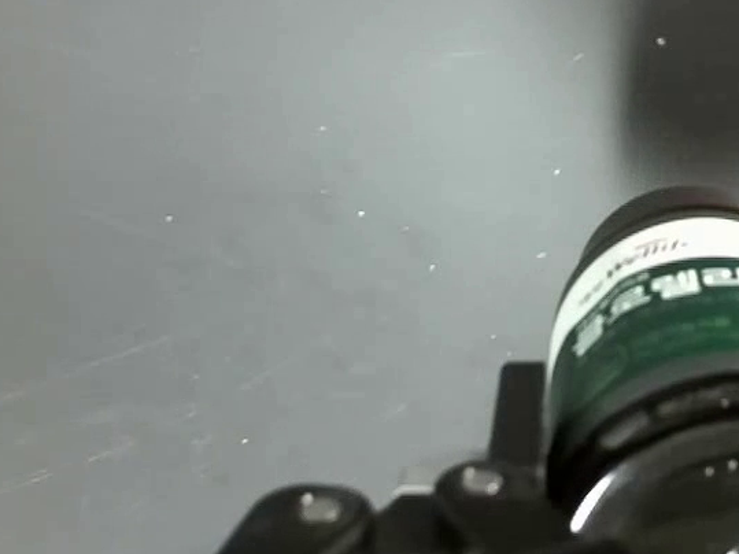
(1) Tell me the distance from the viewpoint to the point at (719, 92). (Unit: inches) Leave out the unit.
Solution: 11.8
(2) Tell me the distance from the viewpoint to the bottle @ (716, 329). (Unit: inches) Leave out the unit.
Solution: 5.7
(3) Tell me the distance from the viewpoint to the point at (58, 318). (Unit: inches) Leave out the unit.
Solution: 15.2
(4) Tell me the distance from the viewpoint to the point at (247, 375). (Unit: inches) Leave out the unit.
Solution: 15.0
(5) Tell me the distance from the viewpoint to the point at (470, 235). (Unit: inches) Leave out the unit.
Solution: 13.3
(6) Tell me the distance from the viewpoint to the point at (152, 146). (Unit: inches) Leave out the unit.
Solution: 13.8
